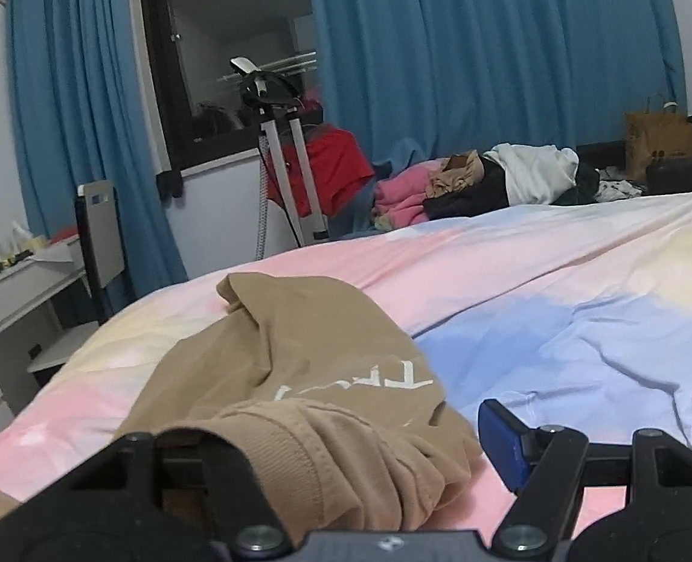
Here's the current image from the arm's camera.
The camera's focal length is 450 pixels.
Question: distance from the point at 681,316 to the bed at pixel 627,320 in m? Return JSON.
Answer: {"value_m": 0.061}

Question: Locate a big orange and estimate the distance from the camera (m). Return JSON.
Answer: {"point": null, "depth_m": null}

